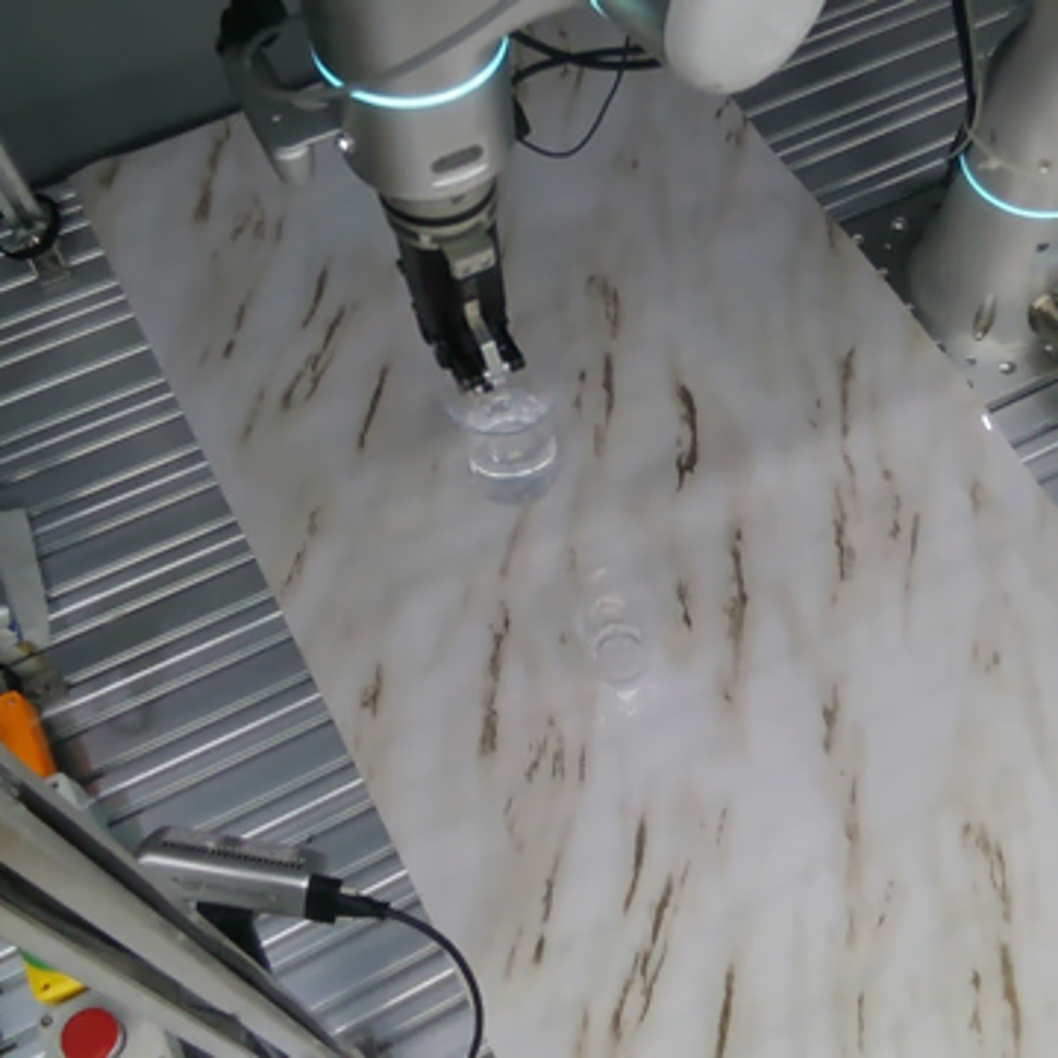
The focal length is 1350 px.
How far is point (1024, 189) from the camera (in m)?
1.06
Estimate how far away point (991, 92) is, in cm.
102.1
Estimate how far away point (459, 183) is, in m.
0.74
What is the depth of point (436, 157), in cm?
71.8
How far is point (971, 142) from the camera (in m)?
1.07
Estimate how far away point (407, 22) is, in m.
0.64
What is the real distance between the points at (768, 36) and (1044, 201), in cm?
48.6
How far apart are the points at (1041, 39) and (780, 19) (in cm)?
38.5
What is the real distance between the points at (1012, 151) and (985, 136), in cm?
2.6
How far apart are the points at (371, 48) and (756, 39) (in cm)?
18.5
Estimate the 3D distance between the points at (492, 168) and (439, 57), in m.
0.10
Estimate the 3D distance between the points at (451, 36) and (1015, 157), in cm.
53.1
